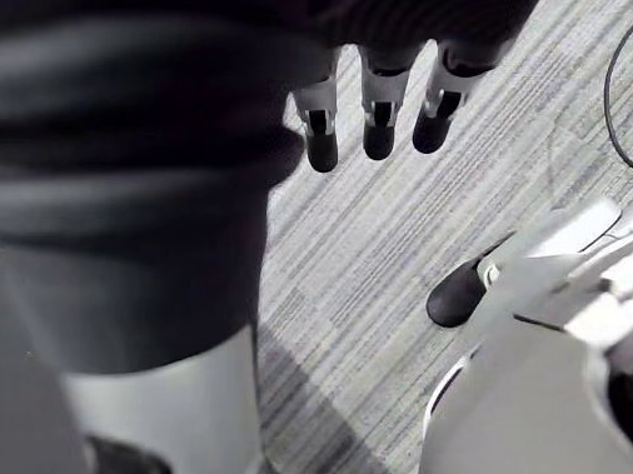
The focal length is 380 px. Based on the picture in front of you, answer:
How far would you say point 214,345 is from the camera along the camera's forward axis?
71 millimetres

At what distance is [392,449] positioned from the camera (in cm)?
59.8

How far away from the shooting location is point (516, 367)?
75mm

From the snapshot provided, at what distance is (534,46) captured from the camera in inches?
23.26

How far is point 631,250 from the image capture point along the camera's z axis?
109 mm

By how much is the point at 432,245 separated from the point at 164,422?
581 millimetres

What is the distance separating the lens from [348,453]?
0.62m

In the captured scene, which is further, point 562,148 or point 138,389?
point 562,148

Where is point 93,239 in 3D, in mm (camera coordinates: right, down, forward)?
(-30, 0, 53)

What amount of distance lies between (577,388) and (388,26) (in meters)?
0.07

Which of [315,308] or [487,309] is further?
[315,308]

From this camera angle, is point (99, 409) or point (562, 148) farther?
point (562, 148)

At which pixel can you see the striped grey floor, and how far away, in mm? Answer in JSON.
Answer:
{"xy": [358, 257], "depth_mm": 656}

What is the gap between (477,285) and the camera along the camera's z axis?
0.54m

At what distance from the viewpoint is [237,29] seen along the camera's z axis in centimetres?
4.6

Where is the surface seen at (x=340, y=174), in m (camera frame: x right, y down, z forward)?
(0.046, -0.116, 0.690)

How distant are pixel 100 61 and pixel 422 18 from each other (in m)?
0.06
